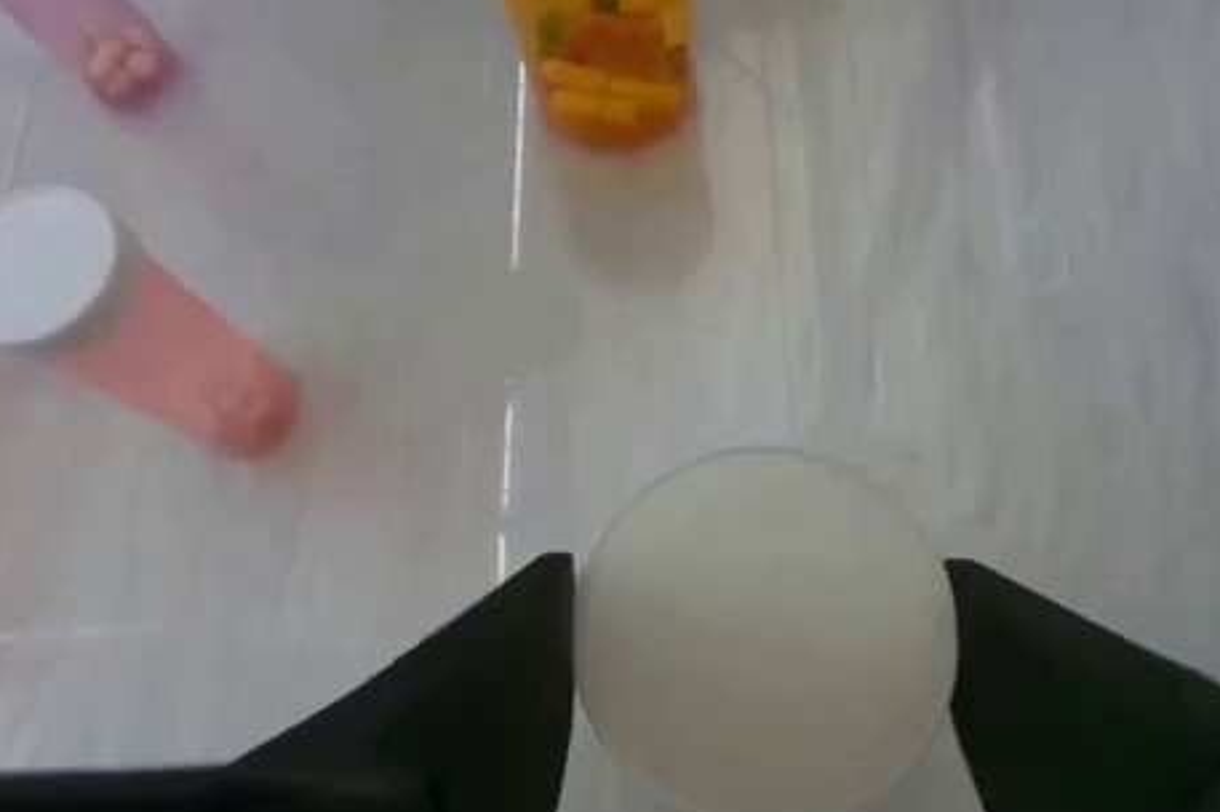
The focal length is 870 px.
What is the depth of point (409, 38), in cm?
21.0
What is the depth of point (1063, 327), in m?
0.180
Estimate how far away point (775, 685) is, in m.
0.096
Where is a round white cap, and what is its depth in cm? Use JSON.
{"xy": [767, 639], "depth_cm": 9.7}
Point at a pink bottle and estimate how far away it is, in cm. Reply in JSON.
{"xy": [54, 289], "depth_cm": 12.4}
